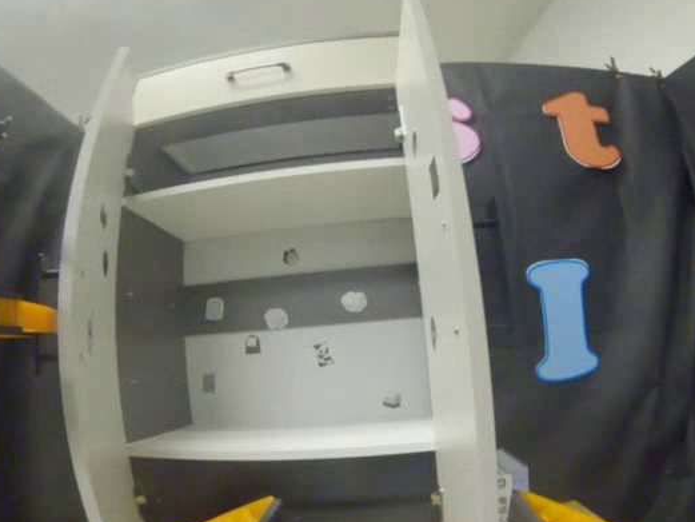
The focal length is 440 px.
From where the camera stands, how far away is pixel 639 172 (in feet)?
2.854

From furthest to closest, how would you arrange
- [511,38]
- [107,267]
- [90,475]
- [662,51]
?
[511,38] > [662,51] > [107,267] > [90,475]

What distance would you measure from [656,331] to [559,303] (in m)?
0.257

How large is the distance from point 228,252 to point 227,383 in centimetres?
30.2

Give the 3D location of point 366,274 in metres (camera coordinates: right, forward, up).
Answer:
(0.036, 0.833, -0.029)

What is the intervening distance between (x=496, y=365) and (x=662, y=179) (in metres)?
0.685

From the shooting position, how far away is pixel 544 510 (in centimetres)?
11.3

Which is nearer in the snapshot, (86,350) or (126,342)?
(86,350)

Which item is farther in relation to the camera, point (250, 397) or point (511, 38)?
point (511, 38)

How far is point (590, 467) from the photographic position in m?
0.745

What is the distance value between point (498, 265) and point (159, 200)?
679 mm

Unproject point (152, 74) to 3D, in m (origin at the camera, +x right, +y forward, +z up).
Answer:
(-0.371, 0.678, 0.413)

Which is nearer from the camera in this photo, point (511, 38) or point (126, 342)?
point (126, 342)

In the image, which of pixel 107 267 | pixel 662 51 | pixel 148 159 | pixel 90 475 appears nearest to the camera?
pixel 90 475

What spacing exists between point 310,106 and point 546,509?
2.284 feet

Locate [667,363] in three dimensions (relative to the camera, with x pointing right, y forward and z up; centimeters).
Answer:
(73.8, 75.6, -24.2)

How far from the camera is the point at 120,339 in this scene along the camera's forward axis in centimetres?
59.0

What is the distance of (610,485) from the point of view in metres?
0.729

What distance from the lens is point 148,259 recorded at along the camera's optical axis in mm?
727

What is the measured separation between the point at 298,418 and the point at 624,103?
47.75 inches

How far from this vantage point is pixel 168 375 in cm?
72.1

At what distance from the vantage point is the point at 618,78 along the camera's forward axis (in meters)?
0.960

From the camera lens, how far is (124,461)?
47.8cm
